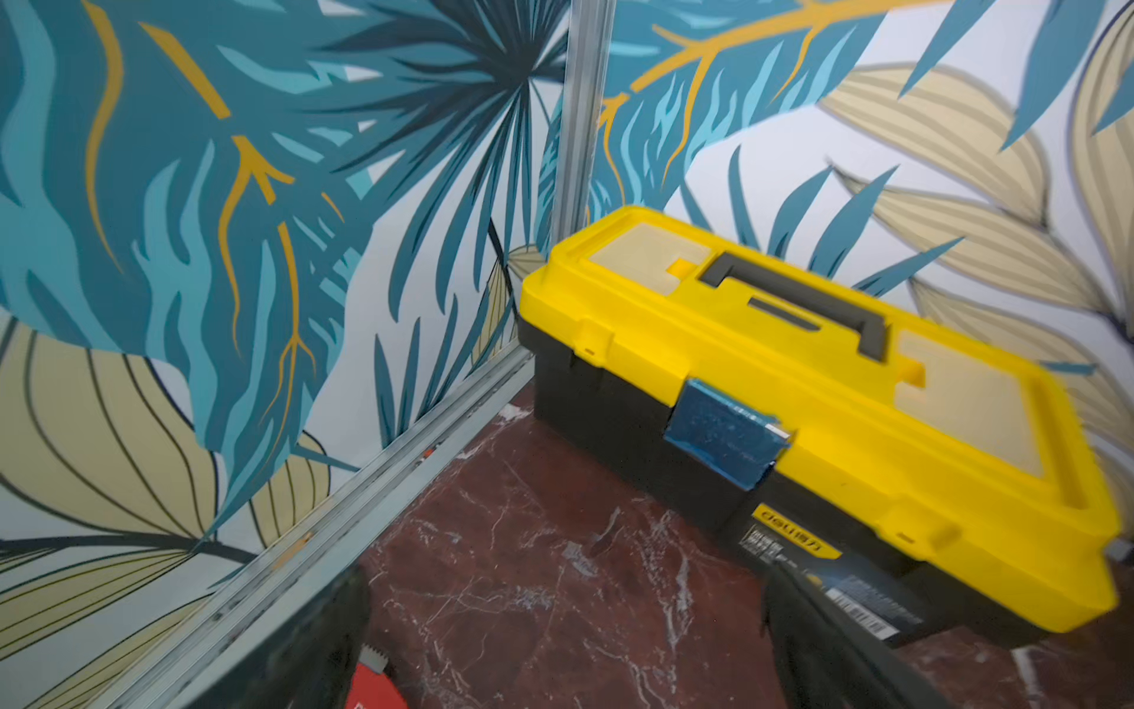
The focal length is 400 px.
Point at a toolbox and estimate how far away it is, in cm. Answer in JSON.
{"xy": [872, 451], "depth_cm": 21.7}
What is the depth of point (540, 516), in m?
0.34
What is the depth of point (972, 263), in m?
0.35
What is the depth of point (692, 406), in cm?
25.8
